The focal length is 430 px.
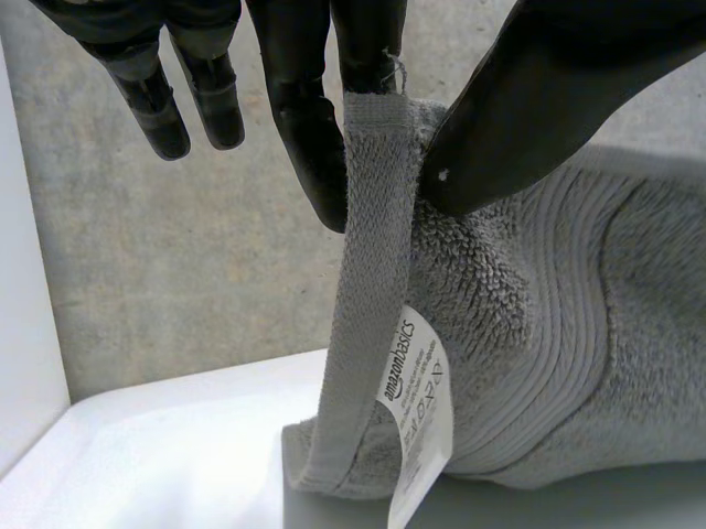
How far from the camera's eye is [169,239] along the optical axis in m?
0.65

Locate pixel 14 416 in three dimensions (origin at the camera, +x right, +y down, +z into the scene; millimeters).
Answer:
(-368, 161, 466)

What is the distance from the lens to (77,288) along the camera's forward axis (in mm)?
617

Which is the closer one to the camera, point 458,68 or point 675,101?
point 458,68

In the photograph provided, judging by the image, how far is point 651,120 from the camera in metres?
0.88

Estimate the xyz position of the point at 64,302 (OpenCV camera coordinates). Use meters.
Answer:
(-0.414, 0.049, 0.614)

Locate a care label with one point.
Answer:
[418,410]

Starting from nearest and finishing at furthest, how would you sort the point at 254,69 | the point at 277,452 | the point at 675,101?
the point at 277,452 → the point at 254,69 → the point at 675,101

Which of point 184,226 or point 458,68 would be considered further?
point 458,68

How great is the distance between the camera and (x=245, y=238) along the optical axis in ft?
2.22

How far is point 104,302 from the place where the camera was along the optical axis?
62.8 centimetres

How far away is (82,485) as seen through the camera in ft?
1.26

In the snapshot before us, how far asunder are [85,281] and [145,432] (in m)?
0.28

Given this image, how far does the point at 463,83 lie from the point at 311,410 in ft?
2.00

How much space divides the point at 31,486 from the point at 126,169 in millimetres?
415

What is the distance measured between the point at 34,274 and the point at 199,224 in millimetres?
220

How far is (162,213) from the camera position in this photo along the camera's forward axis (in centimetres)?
64.1

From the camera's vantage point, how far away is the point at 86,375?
62.7 cm
